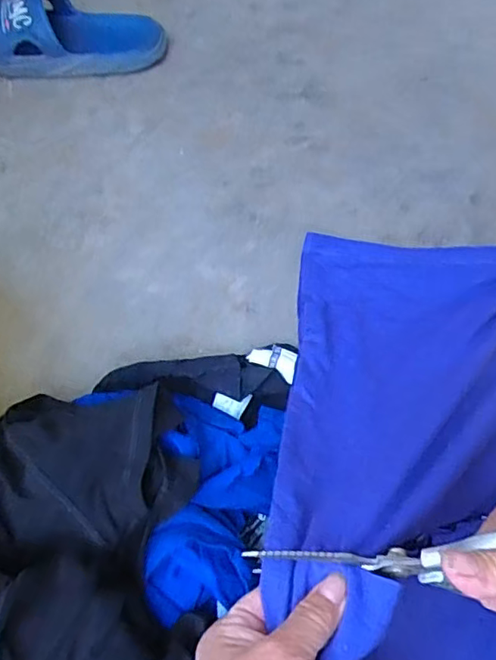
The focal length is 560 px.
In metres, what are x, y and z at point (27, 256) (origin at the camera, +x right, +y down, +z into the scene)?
(-0.227, -0.076, 0.577)

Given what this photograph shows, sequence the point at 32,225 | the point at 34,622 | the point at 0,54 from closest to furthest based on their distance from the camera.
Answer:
the point at 34,622
the point at 32,225
the point at 0,54

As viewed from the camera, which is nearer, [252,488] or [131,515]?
[131,515]

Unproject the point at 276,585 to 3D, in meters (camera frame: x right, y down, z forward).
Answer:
(0.015, 0.137, 0.312)

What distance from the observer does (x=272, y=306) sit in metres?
0.564

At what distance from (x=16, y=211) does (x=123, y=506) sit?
368mm

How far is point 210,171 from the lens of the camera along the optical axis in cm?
64.4

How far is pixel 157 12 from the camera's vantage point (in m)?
0.769

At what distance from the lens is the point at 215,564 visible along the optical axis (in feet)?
1.333

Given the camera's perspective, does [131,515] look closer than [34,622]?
No

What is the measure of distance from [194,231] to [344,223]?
16.5 centimetres

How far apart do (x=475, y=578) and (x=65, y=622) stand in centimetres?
23.0

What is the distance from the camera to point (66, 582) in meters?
0.358

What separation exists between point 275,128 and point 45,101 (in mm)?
289

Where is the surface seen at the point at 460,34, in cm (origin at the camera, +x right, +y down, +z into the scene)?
(30.8, -42.8, 78.2)

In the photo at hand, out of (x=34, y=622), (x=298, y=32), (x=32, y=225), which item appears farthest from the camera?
(x=298, y=32)

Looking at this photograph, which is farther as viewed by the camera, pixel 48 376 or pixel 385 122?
pixel 385 122

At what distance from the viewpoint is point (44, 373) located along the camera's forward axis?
0.526 meters

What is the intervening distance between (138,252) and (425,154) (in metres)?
0.358

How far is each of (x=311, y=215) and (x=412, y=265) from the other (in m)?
0.122

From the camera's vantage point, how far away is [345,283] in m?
0.566

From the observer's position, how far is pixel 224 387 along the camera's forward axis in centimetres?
48.1

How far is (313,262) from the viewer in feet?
1.876
